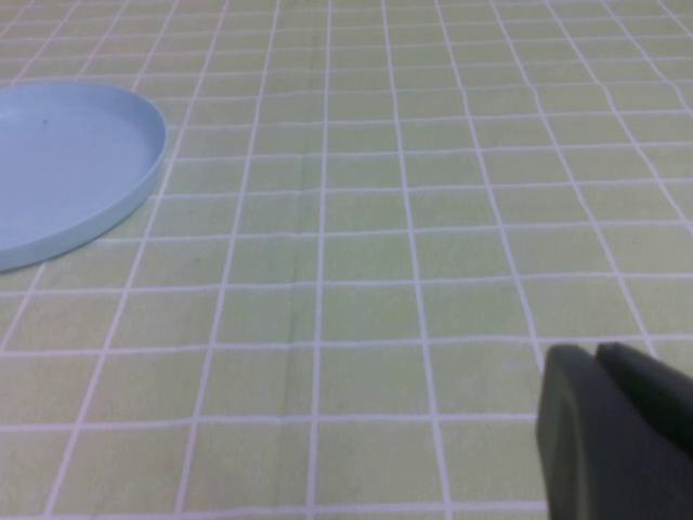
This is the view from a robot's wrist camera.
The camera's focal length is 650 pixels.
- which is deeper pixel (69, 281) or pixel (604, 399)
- Pixel (69, 281)
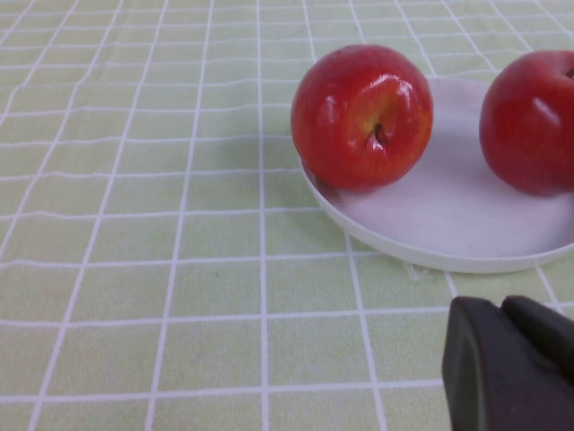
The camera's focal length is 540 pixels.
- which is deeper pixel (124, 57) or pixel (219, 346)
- Pixel (124, 57)
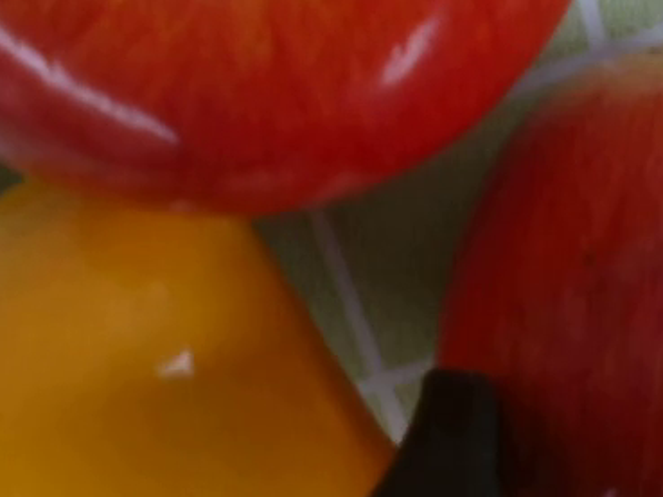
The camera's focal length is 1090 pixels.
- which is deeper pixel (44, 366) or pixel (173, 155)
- Pixel (44, 366)
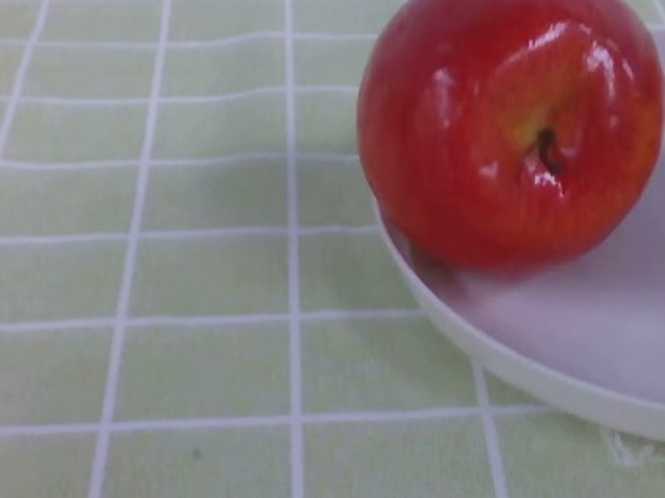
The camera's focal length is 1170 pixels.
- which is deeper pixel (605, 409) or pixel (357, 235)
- Pixel (357, 235)
